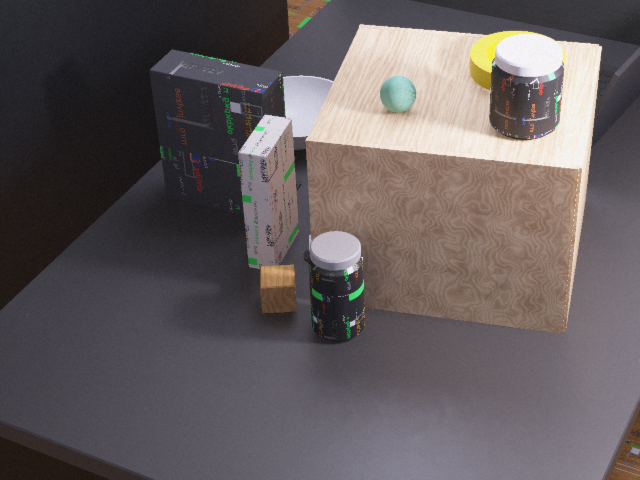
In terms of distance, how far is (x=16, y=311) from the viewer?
1627 mm

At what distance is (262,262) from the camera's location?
166.5 centimetres

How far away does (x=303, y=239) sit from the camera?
1721 millimetres

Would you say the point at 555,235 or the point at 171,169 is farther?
the point at 171,169

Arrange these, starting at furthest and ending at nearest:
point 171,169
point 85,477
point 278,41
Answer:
1. point 278,41
2. point 85,477
3. point 171,169

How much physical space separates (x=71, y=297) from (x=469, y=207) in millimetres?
530

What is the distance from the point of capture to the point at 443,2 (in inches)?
87.62

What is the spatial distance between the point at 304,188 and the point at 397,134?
360 mm

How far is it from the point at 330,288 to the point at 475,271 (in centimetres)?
17.6

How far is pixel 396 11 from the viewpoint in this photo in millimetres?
2224

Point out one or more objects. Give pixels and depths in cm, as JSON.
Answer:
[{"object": "cube", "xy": [278, 289], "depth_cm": 158.0}, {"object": "ball", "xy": [398, 93], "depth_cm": 148.4}]

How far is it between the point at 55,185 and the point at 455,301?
0.66 meters

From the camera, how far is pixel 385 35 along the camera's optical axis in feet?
5.45

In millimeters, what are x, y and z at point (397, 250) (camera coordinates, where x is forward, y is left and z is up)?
(1537, -93, -13)

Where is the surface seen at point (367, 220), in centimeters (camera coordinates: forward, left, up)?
(152.1, -5.6, 2.3)

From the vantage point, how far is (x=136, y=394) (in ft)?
4.92

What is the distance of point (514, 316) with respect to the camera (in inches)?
61.19

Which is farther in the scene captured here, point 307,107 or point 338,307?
point 307,107
